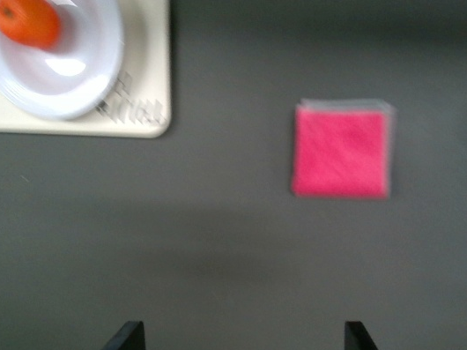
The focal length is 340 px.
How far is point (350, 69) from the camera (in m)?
0.438
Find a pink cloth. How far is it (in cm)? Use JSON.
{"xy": [342, 150], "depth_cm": 44.3}
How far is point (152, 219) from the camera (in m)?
0.520
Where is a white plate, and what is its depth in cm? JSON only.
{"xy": [73, 70], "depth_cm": 49.3}
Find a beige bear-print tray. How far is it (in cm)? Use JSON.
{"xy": [83, 119], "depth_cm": 50.5}
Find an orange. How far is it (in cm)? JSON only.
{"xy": [30, 22], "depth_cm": 43.2}
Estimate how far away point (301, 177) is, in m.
0.457
